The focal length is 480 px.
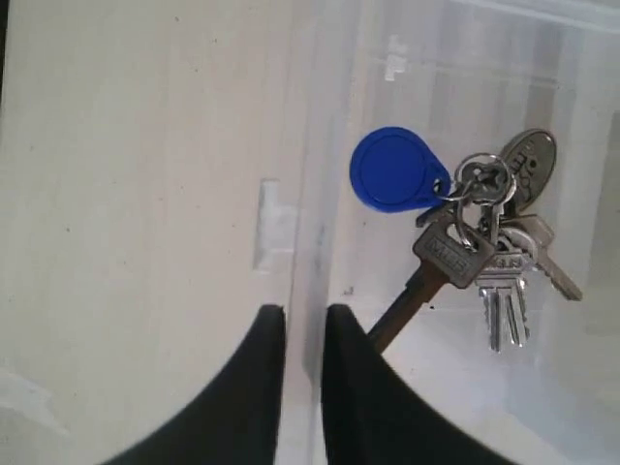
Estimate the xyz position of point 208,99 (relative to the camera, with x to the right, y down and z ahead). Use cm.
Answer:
(-6.3, -7.1, 30.3)

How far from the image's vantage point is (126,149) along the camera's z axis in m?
0.29

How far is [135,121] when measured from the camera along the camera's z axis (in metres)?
0.29

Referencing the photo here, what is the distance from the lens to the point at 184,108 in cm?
29.9

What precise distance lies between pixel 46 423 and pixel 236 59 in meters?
0.25

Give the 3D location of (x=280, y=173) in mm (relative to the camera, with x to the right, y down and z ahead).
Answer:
(-19, -26, 321)

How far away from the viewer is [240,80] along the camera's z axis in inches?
12.10

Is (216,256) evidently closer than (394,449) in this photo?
No

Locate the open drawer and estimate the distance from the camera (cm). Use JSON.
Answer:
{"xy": [301, 116], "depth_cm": 32.0}

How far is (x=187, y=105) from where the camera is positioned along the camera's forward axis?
11.79 inches

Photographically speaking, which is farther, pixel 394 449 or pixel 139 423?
pixel 139 423

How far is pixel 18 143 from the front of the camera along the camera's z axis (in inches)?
10.75

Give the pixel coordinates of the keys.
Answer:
(484, 243)

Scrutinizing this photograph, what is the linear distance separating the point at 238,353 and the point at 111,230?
0.23 metres

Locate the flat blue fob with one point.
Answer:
(392, 170)

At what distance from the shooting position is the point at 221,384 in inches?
3.18

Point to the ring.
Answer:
[481, 178]

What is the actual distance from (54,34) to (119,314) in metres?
0.17

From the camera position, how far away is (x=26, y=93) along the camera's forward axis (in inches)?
10.67
